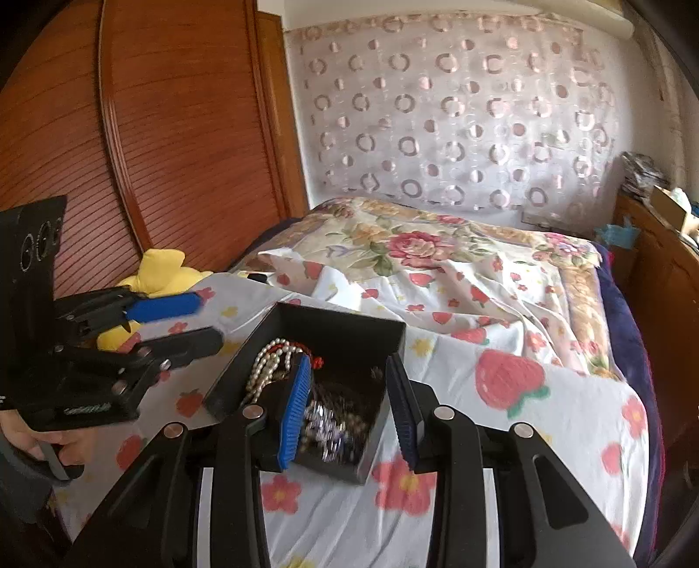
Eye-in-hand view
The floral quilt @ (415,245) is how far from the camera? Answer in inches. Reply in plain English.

About 38.9 in.

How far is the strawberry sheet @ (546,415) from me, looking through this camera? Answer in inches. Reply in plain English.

Maybe 6.9 in.

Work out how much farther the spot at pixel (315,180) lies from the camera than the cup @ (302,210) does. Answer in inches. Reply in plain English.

I can't tell, because I don't see any cup.

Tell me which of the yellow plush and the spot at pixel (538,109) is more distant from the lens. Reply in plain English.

The spot at pixel (538,109) is the farther one.

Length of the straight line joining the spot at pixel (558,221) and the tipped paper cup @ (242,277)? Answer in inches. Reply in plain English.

I don't see the tipped paper cup anywhere in the frame.

